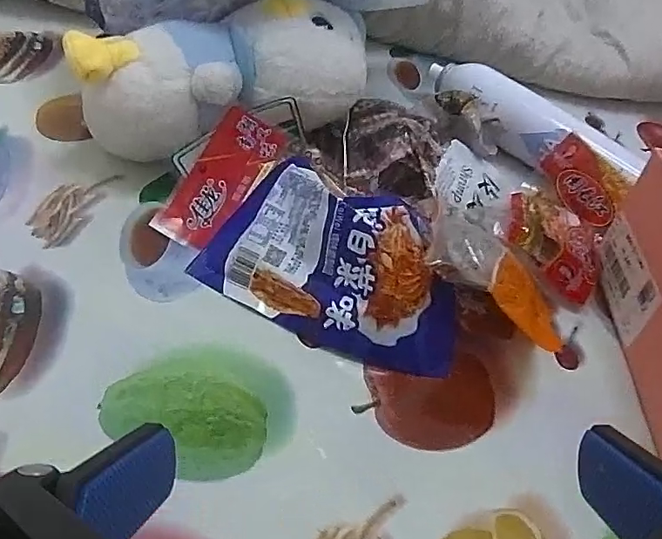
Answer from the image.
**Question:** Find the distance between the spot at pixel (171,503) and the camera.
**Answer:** 30.5 centimetres

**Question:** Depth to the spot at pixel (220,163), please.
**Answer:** 44.5 centimetres

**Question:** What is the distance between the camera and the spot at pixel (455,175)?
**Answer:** 48.7 centimetres

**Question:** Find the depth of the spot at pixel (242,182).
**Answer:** 44.5 centimetres

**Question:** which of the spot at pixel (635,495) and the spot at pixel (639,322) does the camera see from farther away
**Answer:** the spot at pixel (639,322)

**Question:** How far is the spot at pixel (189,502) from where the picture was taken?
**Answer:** 30.8 centimetres

